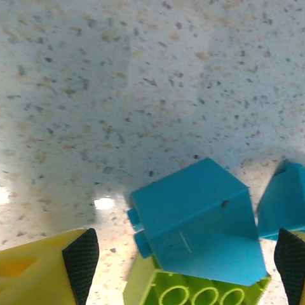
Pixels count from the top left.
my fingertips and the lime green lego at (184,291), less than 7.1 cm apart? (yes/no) Yes
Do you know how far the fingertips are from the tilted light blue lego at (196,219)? 0.012 m
